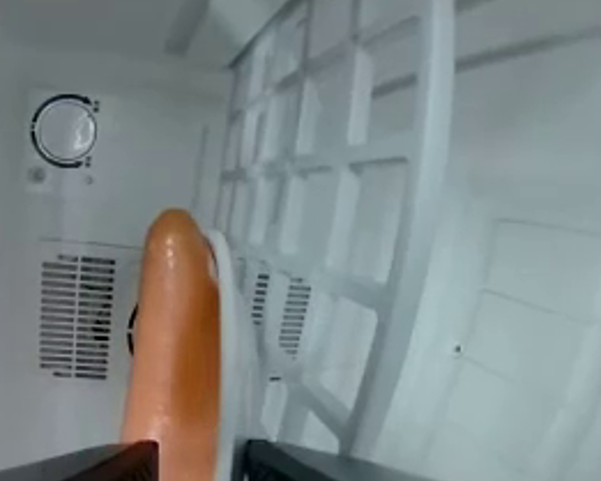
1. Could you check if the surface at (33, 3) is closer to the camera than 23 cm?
yes
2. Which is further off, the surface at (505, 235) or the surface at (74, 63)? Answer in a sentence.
Comparing how far the surface at (505, 235) and the surface at (74, 63) are from the camera, the farther is the surface at (505, 235).
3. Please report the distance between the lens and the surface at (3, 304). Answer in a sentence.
The z-distance from the camera to the surface at (3, 304) is 15.7 cm.
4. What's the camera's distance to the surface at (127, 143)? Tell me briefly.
The surface at (127, 143) sits 18.9 cm from the camera.
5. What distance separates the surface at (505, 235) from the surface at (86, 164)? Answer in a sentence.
The Euclidean distance from the surface at (505, 235) to the surface at (86, 164) measures 32.8 cm.
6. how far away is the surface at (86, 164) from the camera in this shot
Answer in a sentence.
The surface at (86, 164) lies at roughly 17.8 cm from the camera.
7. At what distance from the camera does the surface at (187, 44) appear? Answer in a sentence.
The distance from the camera to the surface at (187, 44) comes out to 16.8 cm.
